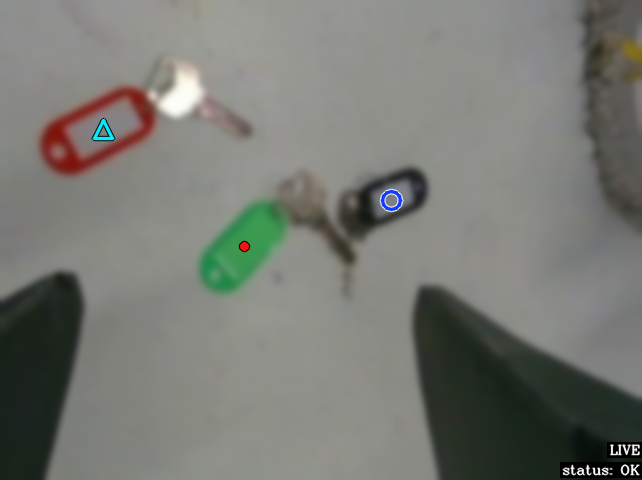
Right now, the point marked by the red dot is 16.9 centimetres from the gripper tips.
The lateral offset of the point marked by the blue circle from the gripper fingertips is 6.5 centimetres to the right.
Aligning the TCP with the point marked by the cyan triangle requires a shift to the left.
